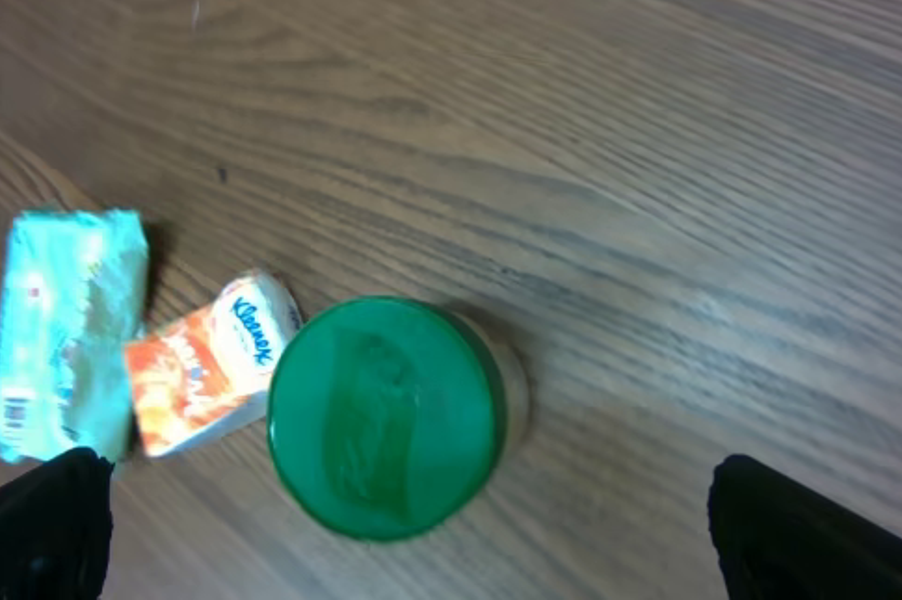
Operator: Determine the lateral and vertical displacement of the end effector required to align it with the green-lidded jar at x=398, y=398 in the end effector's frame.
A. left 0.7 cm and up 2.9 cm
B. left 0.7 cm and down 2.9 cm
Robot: B
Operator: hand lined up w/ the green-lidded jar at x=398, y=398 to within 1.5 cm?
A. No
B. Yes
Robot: A
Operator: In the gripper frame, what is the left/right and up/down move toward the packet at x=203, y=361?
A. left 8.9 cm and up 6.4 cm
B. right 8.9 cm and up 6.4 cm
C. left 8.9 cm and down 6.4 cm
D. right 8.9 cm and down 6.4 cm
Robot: C
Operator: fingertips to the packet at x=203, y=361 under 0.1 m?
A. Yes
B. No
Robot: B
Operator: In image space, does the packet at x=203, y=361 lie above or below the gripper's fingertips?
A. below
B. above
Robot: B
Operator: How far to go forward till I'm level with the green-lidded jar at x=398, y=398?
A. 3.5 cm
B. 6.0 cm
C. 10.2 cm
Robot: B
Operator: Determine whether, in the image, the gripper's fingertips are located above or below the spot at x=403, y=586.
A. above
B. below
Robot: A
